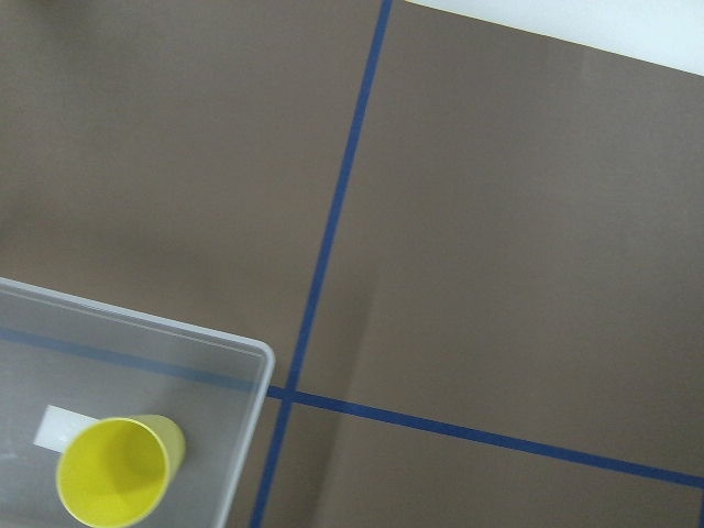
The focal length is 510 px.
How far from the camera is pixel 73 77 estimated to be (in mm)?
482

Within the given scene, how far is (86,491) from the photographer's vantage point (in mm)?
382

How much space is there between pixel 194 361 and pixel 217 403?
0.139 ft

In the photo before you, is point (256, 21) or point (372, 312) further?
point (256, 21)

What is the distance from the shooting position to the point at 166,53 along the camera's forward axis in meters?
0.49

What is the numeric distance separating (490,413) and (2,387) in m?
0.43

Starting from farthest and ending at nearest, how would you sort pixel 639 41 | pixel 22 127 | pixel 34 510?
pixel 639 41 > pixel 22 127 > pixel 34 510

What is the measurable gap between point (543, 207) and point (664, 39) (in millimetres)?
271

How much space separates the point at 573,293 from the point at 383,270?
0.18 m

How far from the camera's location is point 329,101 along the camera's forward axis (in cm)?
49.6

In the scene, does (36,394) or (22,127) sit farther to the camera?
(22,127)

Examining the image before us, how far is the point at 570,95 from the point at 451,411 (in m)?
0.34

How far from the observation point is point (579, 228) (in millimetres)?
496

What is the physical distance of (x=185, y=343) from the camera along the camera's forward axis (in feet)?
1.50

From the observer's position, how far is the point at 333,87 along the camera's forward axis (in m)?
0.50

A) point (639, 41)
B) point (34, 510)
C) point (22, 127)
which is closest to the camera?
point (34, 510)

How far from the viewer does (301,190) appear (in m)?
0.48

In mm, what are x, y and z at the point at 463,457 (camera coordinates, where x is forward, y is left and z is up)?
(460, -100, -171)

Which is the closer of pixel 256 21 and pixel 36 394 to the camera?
pixel 36 394

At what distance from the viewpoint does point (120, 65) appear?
1.598ft

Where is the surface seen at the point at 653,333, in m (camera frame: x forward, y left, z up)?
(0.486, -0.287, -0.064)

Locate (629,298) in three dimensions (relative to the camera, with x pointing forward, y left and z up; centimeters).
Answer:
(48.9, -26.5, -3.0)

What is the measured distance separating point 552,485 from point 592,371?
110 mm
